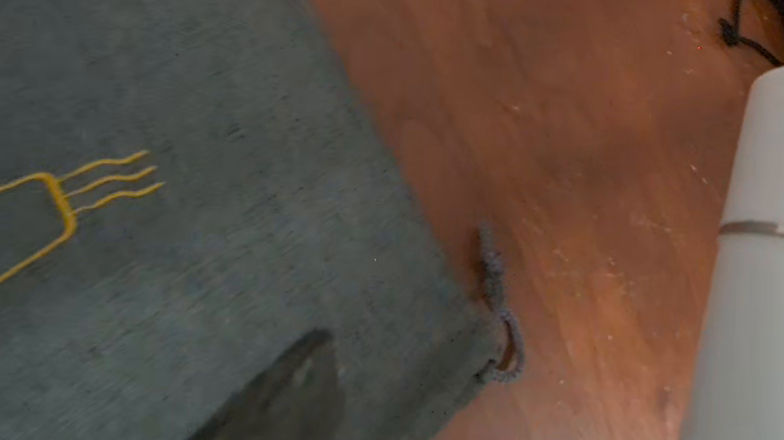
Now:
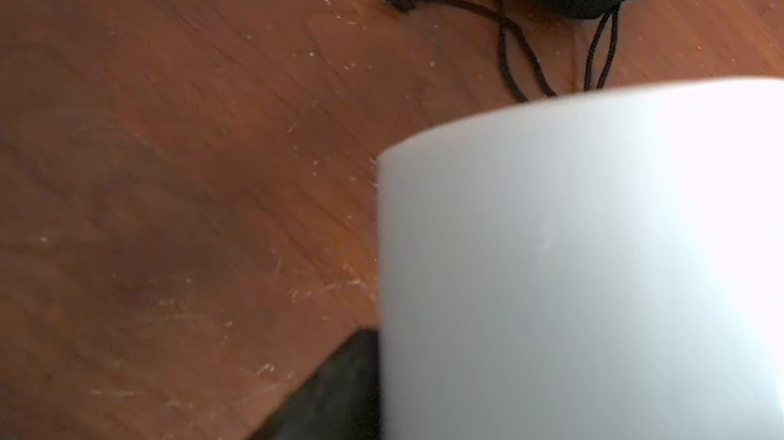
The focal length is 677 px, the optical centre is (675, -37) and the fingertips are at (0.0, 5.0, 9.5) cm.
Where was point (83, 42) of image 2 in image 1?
out of view
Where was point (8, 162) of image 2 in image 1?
[508, 51]
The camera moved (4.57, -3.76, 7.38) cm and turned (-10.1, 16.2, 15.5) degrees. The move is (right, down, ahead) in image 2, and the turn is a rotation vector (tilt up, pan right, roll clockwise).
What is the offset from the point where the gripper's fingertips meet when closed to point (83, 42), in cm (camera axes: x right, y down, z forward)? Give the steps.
Match in image 1: out of view, so can't triangulate
Depth by eye ≈ 21.9 cm
Right of the camera ≈ -19.1 cm
Down from the camera ≈ 2.4 cm
From the fingertips = (right, down, depth) − fingertips = (-19.1, 2.4, 21.9) − (0.0, 5.0, 9.5) = (-19.1, -2.6, 12.4) cm
If I closed now, would that point be between the fingertips? no
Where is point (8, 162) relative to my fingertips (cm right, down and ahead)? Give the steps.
Match in image 1: (508, 51)
Lens distortion: small
Corrected for the turn = (508, 51) rotated by (10.1, -16.2, -15.5) degrees = (307, 8)
Shift in x = 307 − 8 = 299 px
Pixels from centre = 307 − 675 = -368 px
Depth = (focal length × move right − pixels from centre × move ahead) ÷ shift = (677 × 4.57 − (-368) × 7.38) ÷ 299 = (3093.89 − (-2715.84)) ÷ 299 = 5809.73 ÷ 299 = 19.4 cm
Right of the camera ≈ -19.2 cm
Down from the camera ≈ 5.3 cm
From the fingertips = (right, down, depth) − fingertips = (-19.2, 5.3, 19.4) − (0.0, 5.0, 9.5) = (-19.2, 0.3, 9.9) cm
If I closed now, would that point be between the fingertips? no
